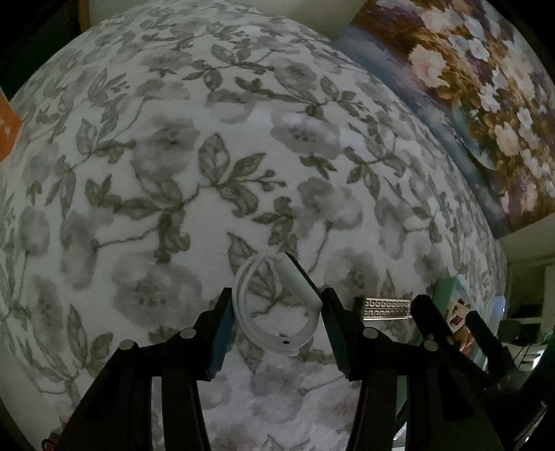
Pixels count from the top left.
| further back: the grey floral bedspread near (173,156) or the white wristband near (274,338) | the grey floral bedspread |
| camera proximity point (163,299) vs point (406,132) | point (163,299) |
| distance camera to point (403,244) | 0.21 m |
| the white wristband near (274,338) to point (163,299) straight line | 0.08 m |
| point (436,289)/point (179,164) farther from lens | point (436,289) |
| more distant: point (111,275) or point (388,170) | point (388,170) |
